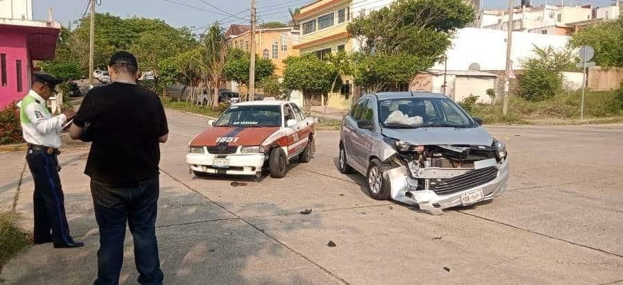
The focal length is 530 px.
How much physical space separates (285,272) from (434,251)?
5.45ft

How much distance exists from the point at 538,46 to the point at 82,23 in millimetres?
54339

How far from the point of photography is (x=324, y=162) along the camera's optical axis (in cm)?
1272

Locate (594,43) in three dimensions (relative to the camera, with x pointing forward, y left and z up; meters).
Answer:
(40.12, -21.51, 7.52)

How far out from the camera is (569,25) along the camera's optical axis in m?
56.3

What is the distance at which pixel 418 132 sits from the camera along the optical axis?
792 centimetres

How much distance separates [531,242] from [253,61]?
2413 cm

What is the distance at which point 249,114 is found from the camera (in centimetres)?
1121

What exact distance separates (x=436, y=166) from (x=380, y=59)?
24066mm

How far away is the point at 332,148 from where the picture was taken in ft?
52.5

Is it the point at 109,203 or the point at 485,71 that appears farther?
the point at 485,71

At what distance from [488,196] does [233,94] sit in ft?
119

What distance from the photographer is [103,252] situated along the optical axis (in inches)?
155

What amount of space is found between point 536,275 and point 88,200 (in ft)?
21.4

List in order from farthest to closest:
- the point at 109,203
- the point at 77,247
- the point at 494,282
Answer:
the point at 77,247
the point at 494,282
the point at 109,203

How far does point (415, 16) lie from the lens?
3331 centimetres

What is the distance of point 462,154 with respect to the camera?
7270 mm

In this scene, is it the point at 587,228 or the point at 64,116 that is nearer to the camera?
the point at 64,116

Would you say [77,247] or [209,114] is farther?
[209,114]

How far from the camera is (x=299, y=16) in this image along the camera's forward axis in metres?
46.2

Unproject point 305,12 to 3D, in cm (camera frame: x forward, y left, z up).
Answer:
(4456, 47, 1092)

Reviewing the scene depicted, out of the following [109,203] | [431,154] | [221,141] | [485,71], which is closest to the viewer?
[109,203]

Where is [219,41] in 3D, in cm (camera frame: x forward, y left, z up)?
(3850, 671, 732)
